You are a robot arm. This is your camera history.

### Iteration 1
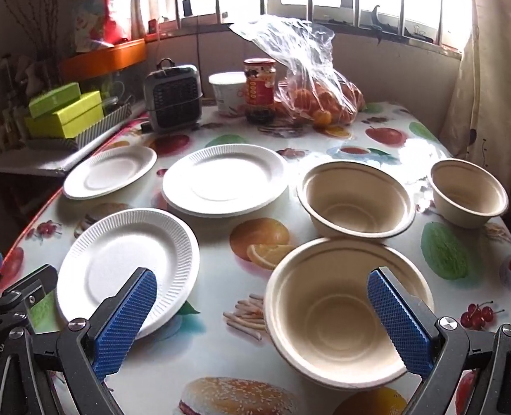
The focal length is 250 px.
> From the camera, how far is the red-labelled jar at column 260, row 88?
The camera is 469 mm from the red-labelled jar at column 260, row 88.
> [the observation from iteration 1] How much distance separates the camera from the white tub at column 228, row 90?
Around 513 mm.
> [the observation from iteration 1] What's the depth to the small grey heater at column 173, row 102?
462 mm.

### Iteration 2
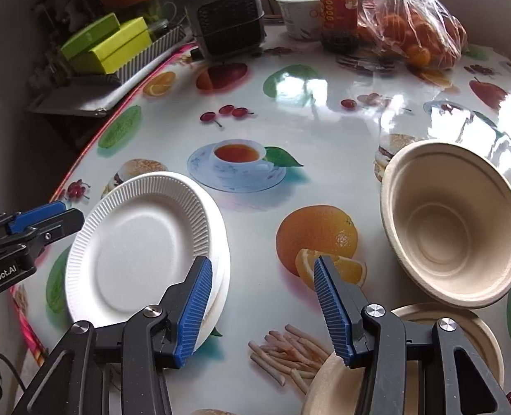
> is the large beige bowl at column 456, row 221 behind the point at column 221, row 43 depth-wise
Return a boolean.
false
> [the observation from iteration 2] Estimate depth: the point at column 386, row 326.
67 mm from the camera.
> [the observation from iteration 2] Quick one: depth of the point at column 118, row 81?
Somewhere near 442 mm.
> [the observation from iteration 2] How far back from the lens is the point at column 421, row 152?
Maybe 163 mm.
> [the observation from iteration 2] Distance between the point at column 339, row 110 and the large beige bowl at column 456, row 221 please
Somewhere around 176 mm.
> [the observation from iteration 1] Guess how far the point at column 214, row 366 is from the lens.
That's 173 mm.
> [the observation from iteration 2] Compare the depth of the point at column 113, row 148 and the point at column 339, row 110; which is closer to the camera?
The closer one is the point at column 339, row 110.
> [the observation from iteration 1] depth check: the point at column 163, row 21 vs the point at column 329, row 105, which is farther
The farther one is the point at column 163, row 21.
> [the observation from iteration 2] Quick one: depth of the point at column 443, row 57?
Estimated at 256 mm.
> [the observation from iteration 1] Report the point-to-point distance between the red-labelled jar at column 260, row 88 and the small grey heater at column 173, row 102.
My estimate is 177 mm.
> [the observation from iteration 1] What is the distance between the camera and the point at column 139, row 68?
Depth: 699 mm.
